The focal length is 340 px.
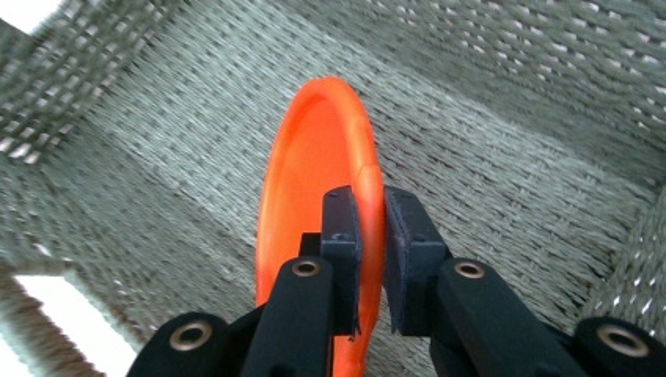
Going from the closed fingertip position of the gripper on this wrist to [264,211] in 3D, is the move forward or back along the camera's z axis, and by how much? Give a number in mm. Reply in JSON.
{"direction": "forward", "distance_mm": 92}

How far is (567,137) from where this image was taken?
213 millimetres

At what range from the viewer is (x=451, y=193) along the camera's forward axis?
0.217m

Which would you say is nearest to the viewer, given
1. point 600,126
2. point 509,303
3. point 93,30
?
point 509,303

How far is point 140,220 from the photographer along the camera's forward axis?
251 mm

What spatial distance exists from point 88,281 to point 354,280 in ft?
0.541

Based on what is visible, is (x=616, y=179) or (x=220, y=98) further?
(x=220, y=98)

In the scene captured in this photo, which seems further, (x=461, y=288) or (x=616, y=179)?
(x=616, y=179)

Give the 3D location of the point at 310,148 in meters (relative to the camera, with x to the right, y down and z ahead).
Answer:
(-0.013, -0.025, 0.205)

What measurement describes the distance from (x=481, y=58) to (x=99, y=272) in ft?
0.899

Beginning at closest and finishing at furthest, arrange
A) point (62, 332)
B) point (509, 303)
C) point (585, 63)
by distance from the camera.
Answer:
point (509, 303)
point (62, 332)
point (585, 63)

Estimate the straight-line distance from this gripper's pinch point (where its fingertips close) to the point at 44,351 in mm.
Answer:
118

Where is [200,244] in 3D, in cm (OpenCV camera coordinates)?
(-9.2, 3.8, 23.8)

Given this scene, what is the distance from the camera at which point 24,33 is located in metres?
0.220

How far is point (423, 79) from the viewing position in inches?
9.44

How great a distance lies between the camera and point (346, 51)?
257mm

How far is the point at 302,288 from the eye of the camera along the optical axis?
0.215ft

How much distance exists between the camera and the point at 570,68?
195 millimetres

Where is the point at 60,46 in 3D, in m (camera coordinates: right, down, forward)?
(-0.191, -0.101, 0.239)

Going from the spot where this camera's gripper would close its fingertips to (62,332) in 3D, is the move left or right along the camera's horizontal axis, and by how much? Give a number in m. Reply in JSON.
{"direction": "left", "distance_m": 0.111}

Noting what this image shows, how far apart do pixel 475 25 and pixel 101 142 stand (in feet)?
0.950

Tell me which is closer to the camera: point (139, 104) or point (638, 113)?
point (638, 113)

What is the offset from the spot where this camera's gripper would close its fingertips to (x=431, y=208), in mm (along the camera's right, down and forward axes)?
(54, 3, 105)

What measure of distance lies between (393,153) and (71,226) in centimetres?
21.9

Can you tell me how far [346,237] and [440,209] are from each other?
153 millimetres

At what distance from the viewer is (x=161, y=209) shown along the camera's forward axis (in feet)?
0.821

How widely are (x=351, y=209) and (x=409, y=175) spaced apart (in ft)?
0.466
